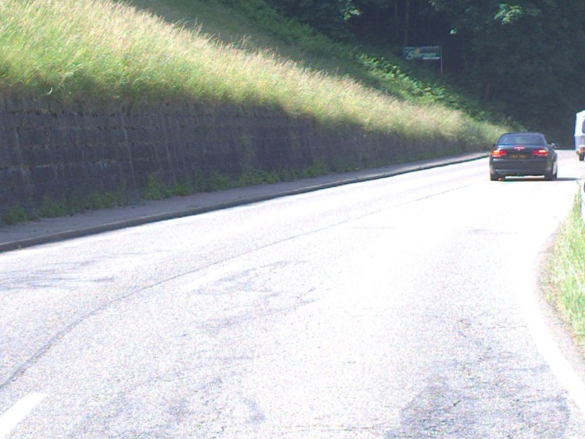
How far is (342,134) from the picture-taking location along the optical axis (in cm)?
6603

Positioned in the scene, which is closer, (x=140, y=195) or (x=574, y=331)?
(x=574, y=331)

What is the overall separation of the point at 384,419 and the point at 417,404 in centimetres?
73

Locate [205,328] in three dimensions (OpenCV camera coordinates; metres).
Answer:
(-0.66, 0.82, 16.41)

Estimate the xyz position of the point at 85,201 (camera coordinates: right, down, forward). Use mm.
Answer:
(-3527, -309, 36650)

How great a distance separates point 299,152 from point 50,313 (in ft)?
133

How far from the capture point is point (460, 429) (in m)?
11.0

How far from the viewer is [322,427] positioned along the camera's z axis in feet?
36.0

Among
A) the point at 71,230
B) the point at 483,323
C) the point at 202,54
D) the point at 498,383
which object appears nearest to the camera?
the point at 498,383

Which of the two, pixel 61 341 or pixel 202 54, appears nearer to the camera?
pixel 61 341

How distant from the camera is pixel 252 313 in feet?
57.6

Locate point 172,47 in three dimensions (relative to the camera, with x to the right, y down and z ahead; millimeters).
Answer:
(-2570, -3669, 46112)

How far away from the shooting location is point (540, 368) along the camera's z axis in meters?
13.5

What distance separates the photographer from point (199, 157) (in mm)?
46413

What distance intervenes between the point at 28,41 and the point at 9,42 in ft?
4.90

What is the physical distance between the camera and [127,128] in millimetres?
40839

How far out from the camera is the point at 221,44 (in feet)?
164

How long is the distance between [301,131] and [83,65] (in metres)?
21.3

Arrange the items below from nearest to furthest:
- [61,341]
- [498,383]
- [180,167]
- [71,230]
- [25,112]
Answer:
[498,383] → [61,341] → [71,230] → [25,112] → [180,167]

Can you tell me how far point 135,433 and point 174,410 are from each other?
0.84 metres

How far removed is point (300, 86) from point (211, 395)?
48.0m

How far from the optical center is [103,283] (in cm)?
2091

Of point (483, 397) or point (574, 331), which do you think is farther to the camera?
point (574, 331)
